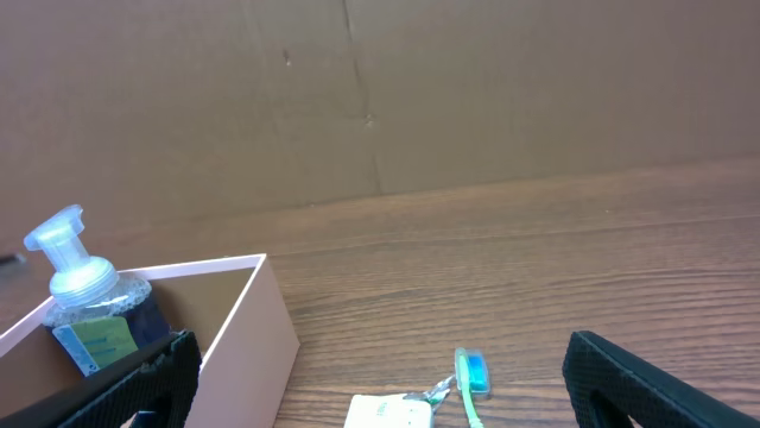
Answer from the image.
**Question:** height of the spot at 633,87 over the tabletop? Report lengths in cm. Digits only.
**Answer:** 11.8

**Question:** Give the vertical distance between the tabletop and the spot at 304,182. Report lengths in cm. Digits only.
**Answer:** 4.0

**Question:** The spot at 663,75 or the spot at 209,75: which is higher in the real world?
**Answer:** spot at 209,75

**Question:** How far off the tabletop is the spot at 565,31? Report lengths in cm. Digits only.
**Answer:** 20.5

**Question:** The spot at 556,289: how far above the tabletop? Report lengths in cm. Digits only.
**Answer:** 0.0

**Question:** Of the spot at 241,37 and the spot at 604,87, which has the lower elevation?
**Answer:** spot at 604,87

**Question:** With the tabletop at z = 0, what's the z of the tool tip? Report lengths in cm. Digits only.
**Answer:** 18.4

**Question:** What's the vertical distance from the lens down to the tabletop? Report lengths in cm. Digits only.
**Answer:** 25.6

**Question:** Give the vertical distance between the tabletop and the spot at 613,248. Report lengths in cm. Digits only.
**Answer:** 0.0

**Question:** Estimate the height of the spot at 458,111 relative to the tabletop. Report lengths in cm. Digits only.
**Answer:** 12.0

